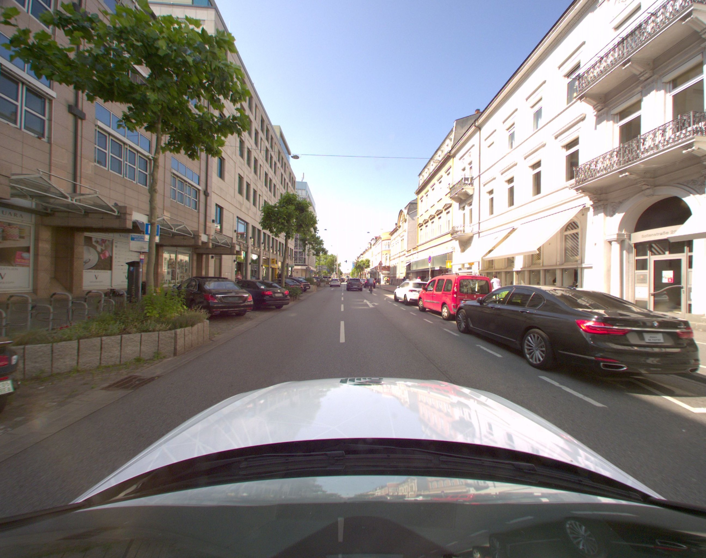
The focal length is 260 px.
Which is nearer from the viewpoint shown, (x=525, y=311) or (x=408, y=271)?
(x=525, y=311)

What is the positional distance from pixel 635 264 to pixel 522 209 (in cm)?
706

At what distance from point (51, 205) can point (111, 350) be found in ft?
35.8

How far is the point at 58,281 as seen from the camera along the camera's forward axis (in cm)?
1193

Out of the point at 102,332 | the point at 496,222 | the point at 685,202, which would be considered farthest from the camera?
the point at 496,222

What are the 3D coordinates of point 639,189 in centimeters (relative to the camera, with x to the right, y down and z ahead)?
(1072, -330, 1005)

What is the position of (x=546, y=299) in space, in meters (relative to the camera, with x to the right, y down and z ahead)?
(3.37, 0.40, 4.71)

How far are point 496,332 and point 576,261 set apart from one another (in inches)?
415

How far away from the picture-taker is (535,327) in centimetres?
482

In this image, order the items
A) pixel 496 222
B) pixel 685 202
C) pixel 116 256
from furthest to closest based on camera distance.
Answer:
pixel 496 222 > pixel 116 256 > pixel 685 202

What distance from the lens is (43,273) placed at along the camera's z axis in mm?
10832

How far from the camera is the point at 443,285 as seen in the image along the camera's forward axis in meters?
10.6

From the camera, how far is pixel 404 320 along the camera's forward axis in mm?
9524

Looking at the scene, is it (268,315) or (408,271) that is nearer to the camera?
(268,315)

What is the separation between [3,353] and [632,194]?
16.9 metres

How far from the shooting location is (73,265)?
12093 millimetres

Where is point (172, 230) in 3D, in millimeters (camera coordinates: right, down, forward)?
(-10090, -2535, 14388)

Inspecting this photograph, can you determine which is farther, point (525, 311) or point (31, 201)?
point (31, 201)

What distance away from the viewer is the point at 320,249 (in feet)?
159

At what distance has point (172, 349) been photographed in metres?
5.28

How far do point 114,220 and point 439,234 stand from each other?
1141 inches

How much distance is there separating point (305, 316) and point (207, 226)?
17.5 meters

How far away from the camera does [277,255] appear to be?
159 ft
